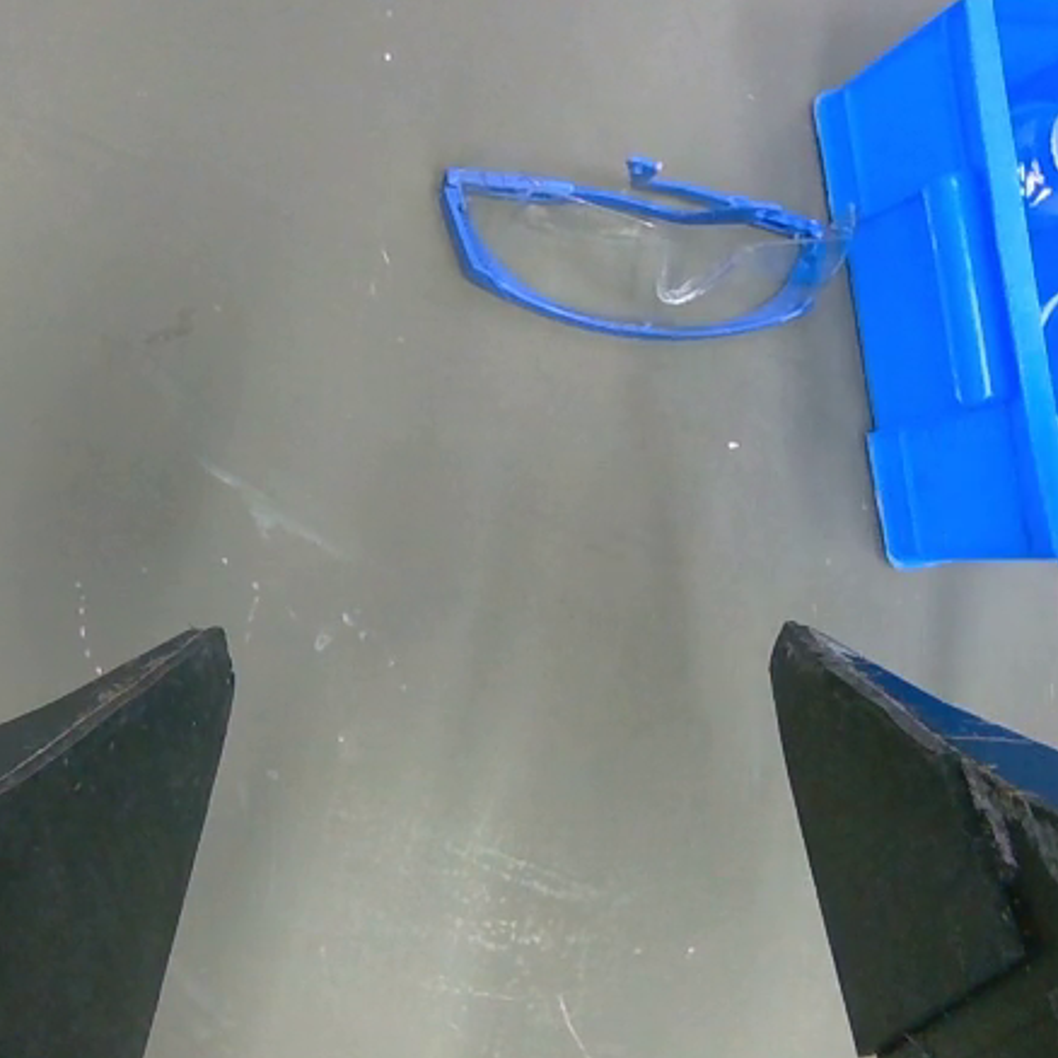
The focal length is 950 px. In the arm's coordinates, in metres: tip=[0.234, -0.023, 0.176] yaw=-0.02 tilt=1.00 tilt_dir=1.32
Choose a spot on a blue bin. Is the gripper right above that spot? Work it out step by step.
Blue bin: at (979, 479)
Going straight down, the gripper lands at: (331, 635)
Error right in the image: about 0.211 m
Error up in the image: about 0.052 m
Image right, in the arm's axes = (cos(yaw), sin(yaw)) = (cos(-0.02), sin(-0.02)) = (1.000, -0.020)
Image up, in the arm's axes = (-sin(yaw), cos(yaw)) = (0.020, 1.000)
Move = error right * image right + error up * image up = 0.211 * (1.000, -0.020) + 0.052 * (0.020, 1.000) = (0.212, 0.048) m
Target = tip + move = (0.234, -0.023) + (0.212, 0.048) = (0.446, 0.025) m
Distance to move = sqrt(0.212^2 + 0.048^2) = 0.217 m
Lined up (within 0.02 m)? 0.217 >= 0.02, so no
